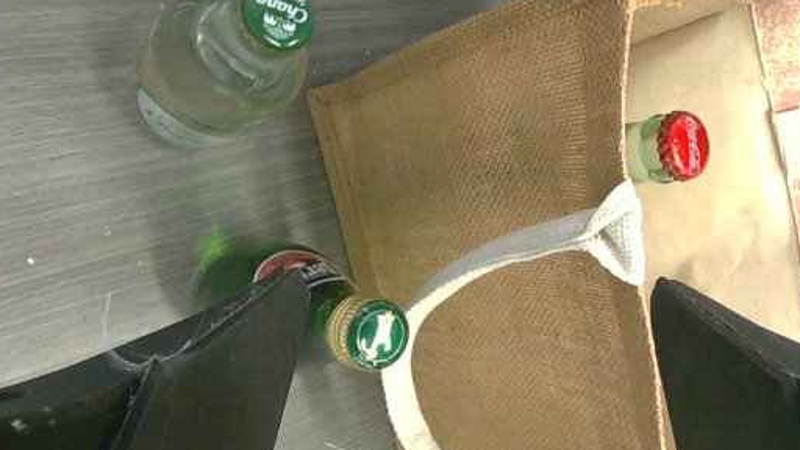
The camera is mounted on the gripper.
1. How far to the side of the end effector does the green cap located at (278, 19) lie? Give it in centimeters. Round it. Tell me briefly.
7 centimeters left, approximately.
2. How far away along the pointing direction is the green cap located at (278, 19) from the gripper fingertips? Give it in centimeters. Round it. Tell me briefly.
Approx. 11 centimeters.
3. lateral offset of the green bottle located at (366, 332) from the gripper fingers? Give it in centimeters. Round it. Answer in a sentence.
It's 4 centimeters left.
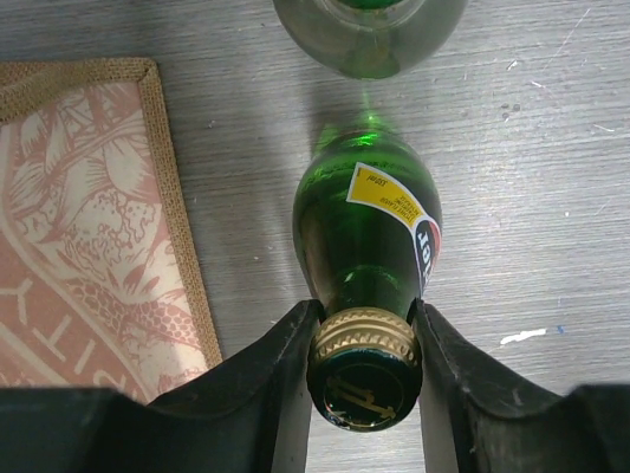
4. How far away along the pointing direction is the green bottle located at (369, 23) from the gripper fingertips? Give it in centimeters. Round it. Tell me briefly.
Approx. 3 centimeters.
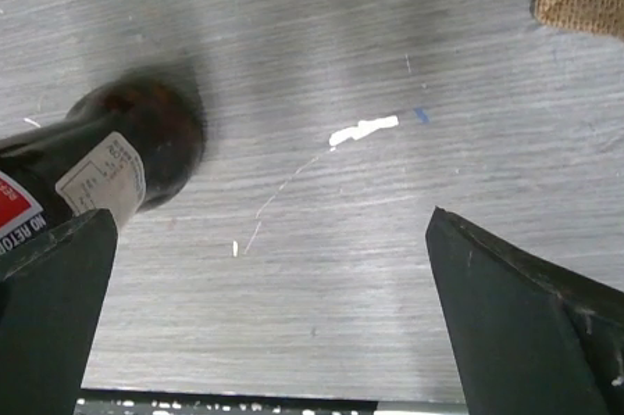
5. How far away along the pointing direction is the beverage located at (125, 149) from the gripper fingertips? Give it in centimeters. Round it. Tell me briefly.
Approx. 5 centimeters.
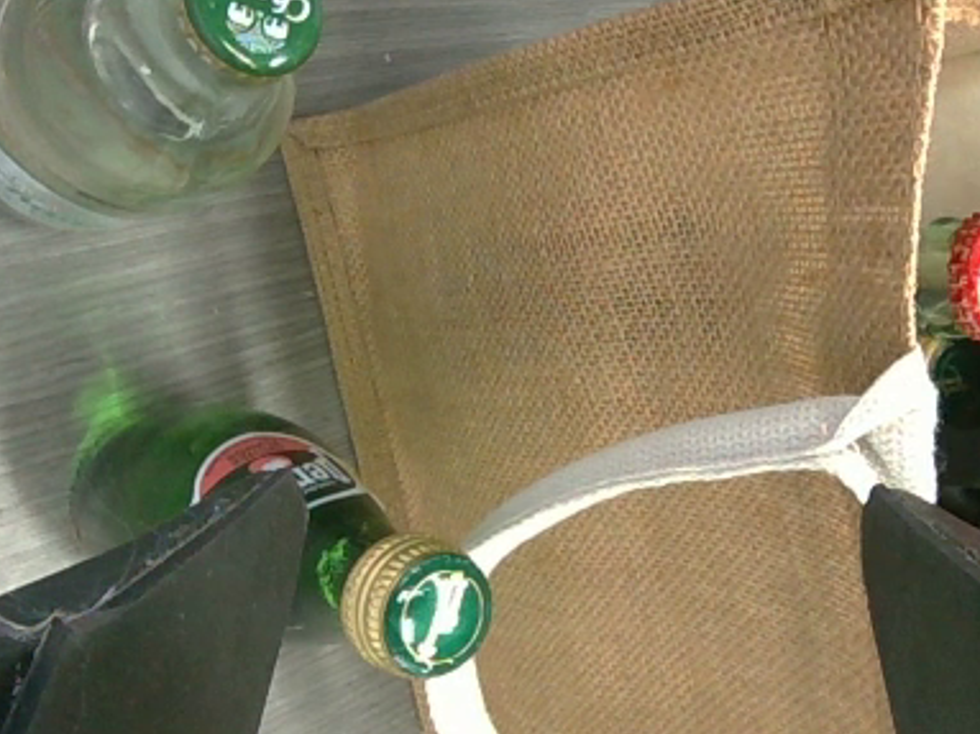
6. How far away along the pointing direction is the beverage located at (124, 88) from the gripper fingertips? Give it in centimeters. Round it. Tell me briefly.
Approx. 9 centimeters.
